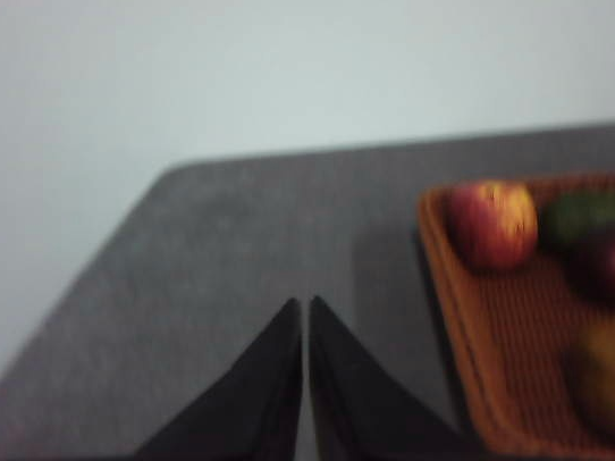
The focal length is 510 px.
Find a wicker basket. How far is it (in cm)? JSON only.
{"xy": [513, 324], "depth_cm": 37.6}
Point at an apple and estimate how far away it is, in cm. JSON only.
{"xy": [493, 214], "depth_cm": 40.4}
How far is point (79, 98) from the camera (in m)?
0.74
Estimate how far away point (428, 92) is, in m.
0.73
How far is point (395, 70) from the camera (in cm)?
72.0
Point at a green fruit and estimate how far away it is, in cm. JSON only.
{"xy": [581, 211], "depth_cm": 41.2}
